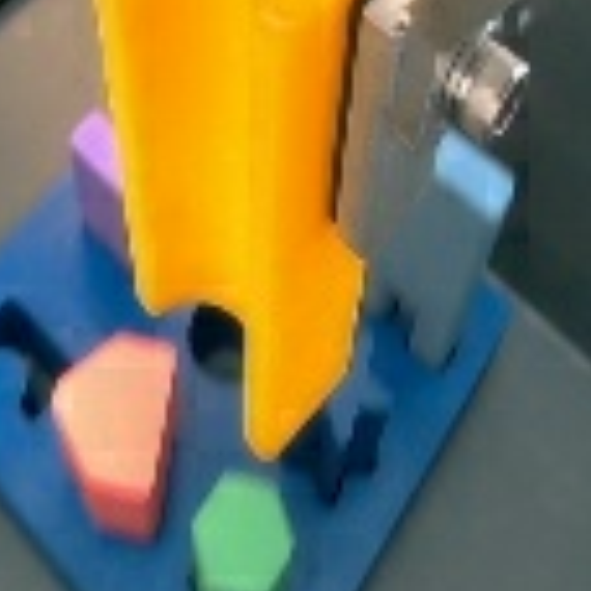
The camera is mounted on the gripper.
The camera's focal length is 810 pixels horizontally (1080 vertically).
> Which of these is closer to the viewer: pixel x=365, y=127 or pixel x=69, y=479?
Pixel x=365, y=127 is closer to the camera.
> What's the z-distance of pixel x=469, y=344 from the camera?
17.0 inches, roughly.
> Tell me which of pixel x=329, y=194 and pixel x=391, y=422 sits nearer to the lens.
I'd say pixel x=329, y=194.
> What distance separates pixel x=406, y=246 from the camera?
Roughly 15.2 inches from the viewpoint.
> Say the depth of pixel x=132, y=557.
Roughly 14.6 inches from the viewpoint.
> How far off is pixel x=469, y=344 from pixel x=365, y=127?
Close to 12.8 inches.
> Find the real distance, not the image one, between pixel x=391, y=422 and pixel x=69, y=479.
Close to 6.2 inches.
